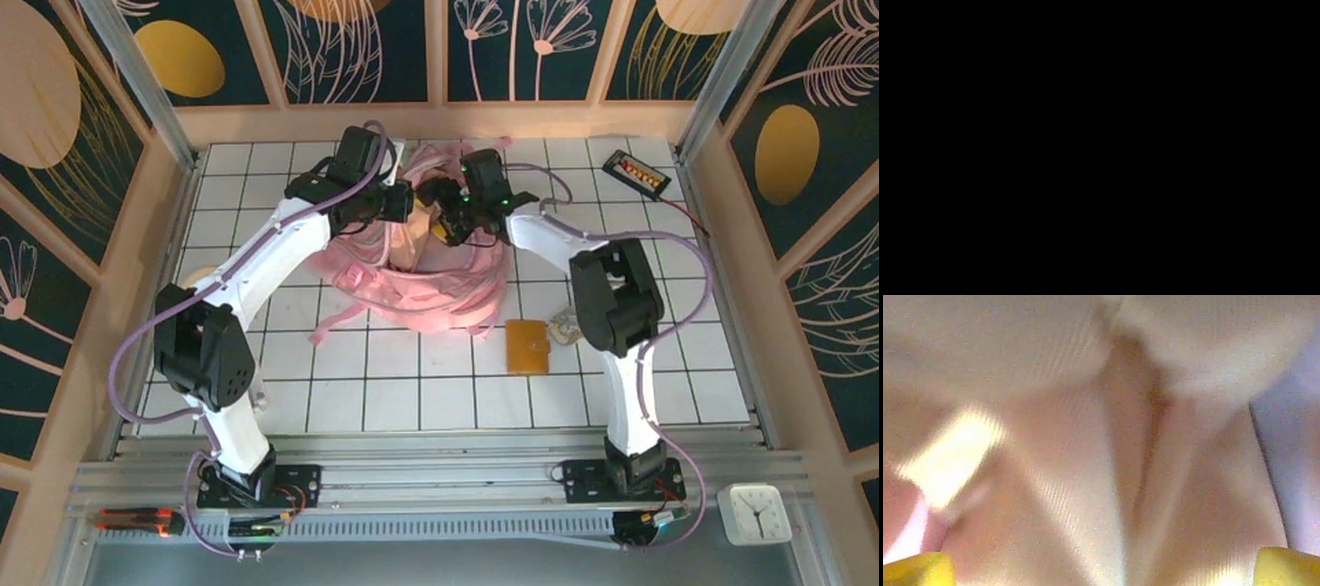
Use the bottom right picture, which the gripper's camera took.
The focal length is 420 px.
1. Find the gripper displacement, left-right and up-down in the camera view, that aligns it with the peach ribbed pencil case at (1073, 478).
left 7mm, then up 15mm
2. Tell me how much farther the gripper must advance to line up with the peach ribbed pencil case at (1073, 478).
15mm
